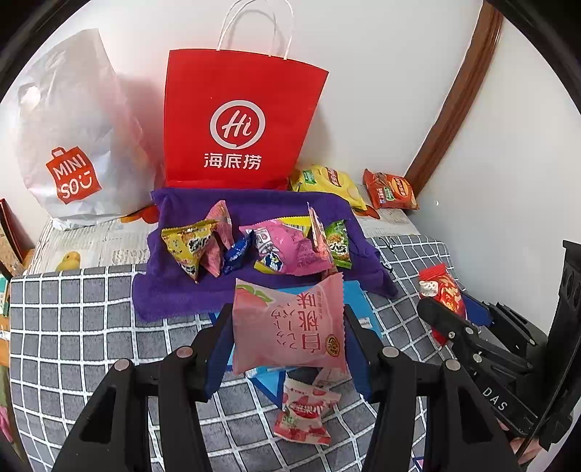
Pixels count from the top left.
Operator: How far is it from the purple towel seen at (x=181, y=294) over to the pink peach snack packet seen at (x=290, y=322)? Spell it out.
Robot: Seven inches
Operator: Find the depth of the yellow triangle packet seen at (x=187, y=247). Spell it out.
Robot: Nine inches
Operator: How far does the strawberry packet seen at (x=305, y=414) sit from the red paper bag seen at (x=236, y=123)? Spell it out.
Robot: Fifteen inches
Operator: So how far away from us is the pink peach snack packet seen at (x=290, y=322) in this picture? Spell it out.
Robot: Four inches
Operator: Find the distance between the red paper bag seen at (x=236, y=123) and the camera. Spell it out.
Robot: Eleven inches
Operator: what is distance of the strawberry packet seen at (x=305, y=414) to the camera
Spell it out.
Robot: Seven inches
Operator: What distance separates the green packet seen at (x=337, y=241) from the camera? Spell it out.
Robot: Fourteen inches
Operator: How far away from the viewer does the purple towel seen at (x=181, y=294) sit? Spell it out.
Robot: Nine inches
